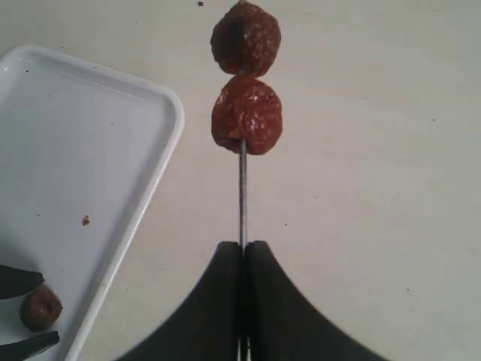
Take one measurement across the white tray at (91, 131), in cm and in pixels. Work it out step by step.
Actual span ≈ 19.7 cm
Edge pixels: (92, 63), (92, 324)
Apparent span = 324 - 63 = 261 px
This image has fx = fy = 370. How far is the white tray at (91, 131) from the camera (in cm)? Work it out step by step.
Depth = focal length × actual span / apparent span = 370 × 19.7 / 261 = 27.9 cm
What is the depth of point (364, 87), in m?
0.249
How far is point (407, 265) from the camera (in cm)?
21.4
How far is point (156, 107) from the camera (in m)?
0.283
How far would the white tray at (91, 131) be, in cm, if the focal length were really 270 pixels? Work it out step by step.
Depth = focal length × actual span / apparent span = 270 × 19.7 / 261 = 20.4 cm
